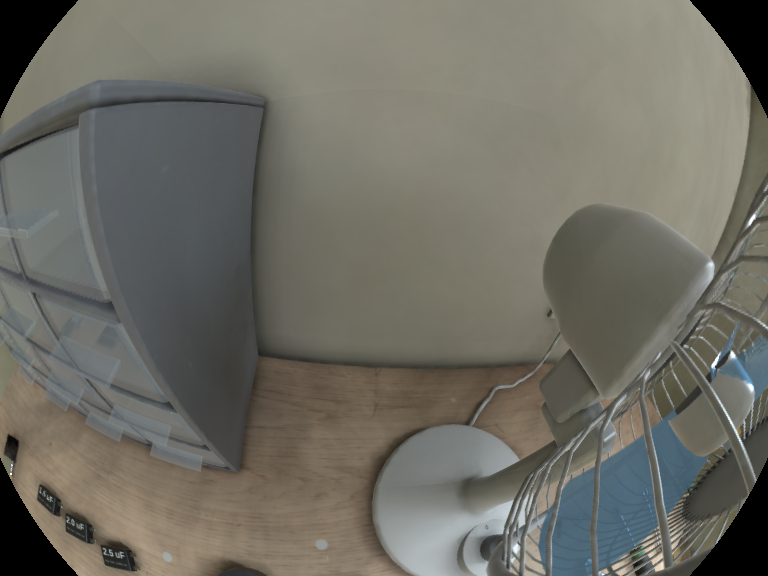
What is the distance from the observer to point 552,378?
13.7 cm

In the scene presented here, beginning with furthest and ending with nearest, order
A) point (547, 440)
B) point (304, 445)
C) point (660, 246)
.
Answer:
point (547, 440) > point (304, 445) > point (660, 246)

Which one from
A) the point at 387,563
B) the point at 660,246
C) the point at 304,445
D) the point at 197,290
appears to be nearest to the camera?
the point at 660,246

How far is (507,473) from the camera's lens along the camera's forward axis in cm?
15.3

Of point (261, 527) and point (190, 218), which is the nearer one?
point (190, 218)

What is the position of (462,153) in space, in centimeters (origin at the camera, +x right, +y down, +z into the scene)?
(6.9, -11.9, 19.4)

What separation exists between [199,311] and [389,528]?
24.6cm

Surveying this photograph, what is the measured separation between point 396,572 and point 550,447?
0.19 metres

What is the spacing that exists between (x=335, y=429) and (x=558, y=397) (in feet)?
0.77

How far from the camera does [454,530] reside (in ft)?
0.52

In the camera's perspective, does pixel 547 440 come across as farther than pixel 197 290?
Yes

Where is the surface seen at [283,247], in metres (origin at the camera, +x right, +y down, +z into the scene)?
(-0.095, -0.038, 0.226)

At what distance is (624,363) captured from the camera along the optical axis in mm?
72

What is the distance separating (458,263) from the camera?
0.27 m

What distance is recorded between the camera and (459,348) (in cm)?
36.1

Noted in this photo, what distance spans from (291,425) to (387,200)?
259 millimetres

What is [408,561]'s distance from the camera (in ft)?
0.44

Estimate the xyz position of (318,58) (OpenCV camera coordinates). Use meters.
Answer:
(-0.050, -0.174, 0.131)

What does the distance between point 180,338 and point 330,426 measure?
0.712 ft

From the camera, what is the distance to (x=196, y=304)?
11.2cm

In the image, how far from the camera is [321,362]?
33.5 cm

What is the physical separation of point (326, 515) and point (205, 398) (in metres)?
0.17

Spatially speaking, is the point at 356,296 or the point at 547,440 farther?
the point at 547,440
